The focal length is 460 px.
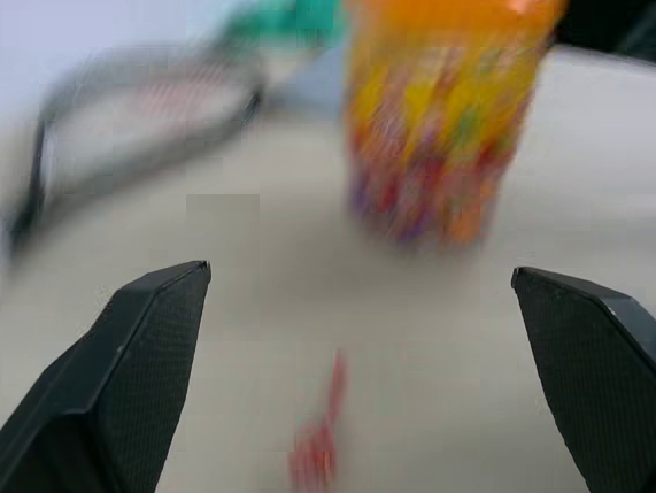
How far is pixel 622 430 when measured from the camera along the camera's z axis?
0.065m

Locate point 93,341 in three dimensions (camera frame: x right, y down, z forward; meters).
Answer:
(-0.033, 0.014, 0.064)

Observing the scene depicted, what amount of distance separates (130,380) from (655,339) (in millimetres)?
76

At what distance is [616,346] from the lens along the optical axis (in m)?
0.067

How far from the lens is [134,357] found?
0.065 meters

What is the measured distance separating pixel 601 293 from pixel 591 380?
15 millimetres

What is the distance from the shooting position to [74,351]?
6.3 cm

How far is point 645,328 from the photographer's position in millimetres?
67

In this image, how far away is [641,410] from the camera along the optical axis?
0.203 feet

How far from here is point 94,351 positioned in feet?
0.206

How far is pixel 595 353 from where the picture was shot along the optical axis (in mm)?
72

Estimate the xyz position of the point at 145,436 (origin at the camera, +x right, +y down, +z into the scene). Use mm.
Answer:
(-28, 29, 68)

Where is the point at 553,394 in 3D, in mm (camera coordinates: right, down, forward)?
(43, 28, 85)

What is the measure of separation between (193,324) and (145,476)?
0.031 m

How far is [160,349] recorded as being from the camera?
0.073 m
